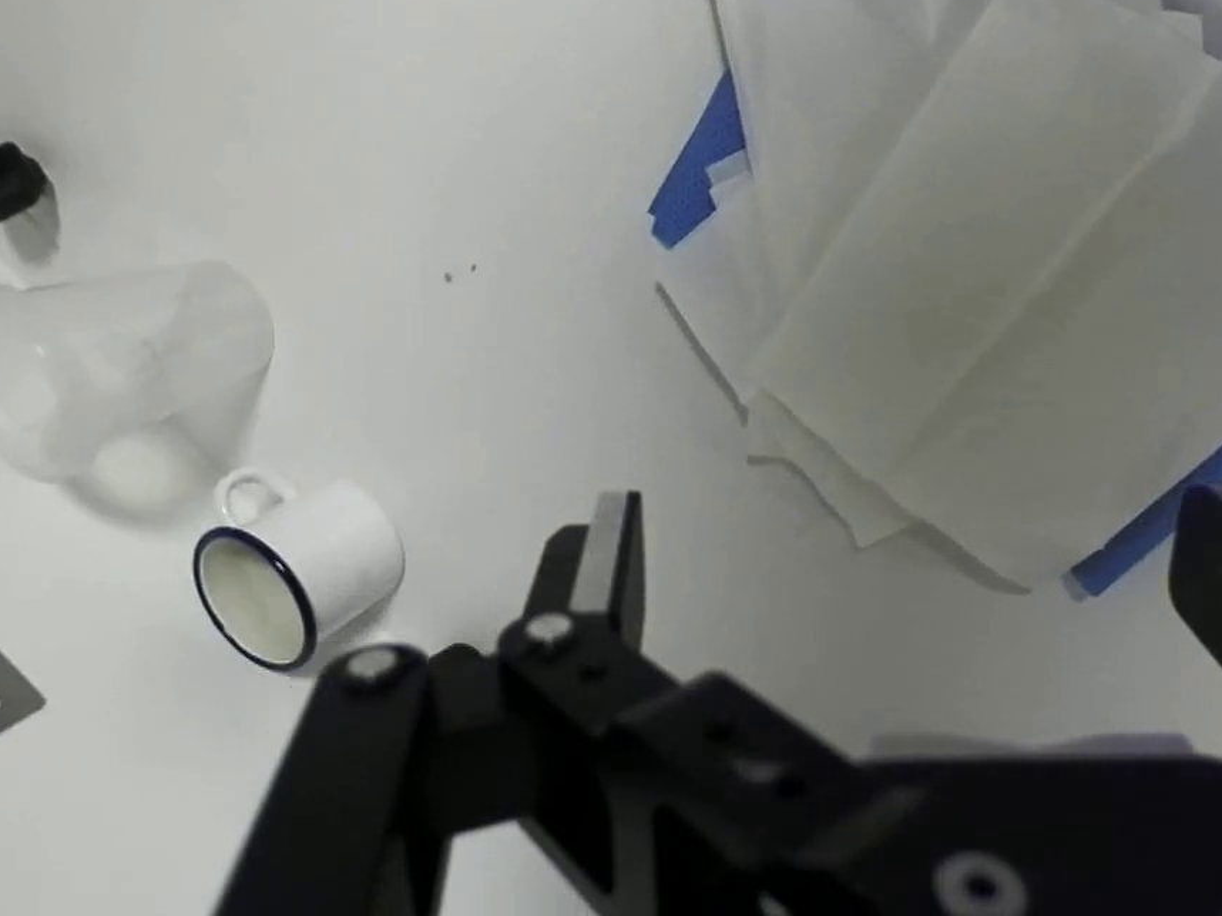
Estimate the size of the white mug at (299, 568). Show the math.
True size: about 11.5 cm
Opposite edges: (226, 477), (344, 624)
Size in pixels = sqrt((344 - 226)^2 + (624 - 477)^2) = 189 px
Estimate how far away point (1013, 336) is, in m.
0.372
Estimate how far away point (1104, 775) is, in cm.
8.5
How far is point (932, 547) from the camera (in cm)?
43.2
